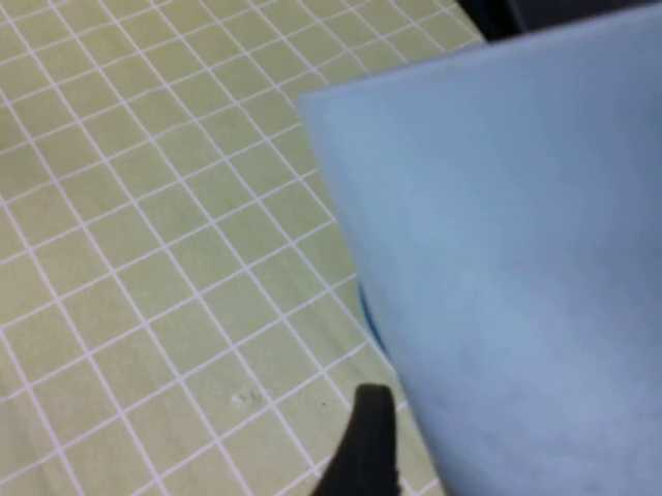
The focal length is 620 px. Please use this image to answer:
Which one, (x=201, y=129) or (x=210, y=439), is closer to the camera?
(x=210, y=439)

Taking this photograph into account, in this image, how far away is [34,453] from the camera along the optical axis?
38.4cm

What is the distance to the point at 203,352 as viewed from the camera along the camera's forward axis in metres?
0.426

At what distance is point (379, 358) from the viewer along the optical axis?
17.00 inches

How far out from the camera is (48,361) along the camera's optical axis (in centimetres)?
41.8

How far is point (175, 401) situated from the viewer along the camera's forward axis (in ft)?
1.333

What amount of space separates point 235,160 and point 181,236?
0.087m

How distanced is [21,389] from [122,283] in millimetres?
95

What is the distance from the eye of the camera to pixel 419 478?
0.395 metres

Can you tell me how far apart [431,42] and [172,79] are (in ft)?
0.845

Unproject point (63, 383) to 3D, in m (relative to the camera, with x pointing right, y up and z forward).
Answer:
(-0.168, -0.083, 0.409)

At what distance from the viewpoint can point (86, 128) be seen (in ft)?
1.761

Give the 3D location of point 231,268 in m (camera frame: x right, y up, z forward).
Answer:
(-0.068, -0.009, 0.465)

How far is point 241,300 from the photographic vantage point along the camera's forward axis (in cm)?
45.0

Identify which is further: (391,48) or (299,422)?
(391,48)

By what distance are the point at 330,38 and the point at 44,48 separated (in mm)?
270

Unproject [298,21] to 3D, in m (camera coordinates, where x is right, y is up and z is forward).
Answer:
(-0.025, 0.238, 0.635)

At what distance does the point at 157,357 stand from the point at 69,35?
0.356m

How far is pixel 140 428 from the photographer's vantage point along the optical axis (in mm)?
395

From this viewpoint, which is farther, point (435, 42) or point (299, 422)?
point (435, 42)
